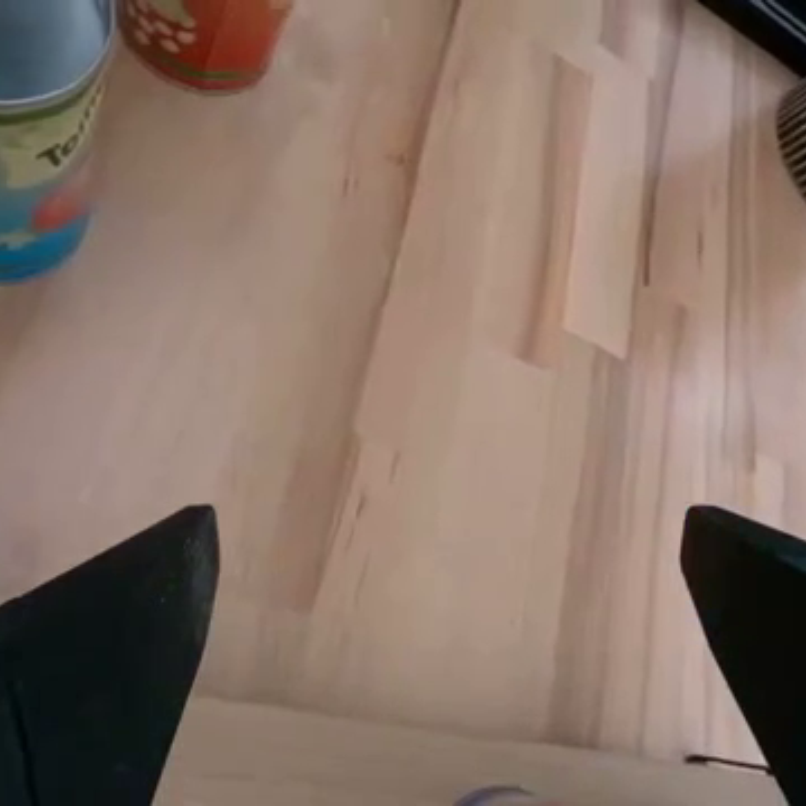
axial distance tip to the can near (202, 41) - 22.2 cm.
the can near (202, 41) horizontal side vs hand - Left.
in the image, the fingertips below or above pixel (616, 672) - Above.
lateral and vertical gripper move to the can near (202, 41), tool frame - 8.6 cm left / 9.1 cm up.
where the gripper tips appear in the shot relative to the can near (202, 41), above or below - Below.
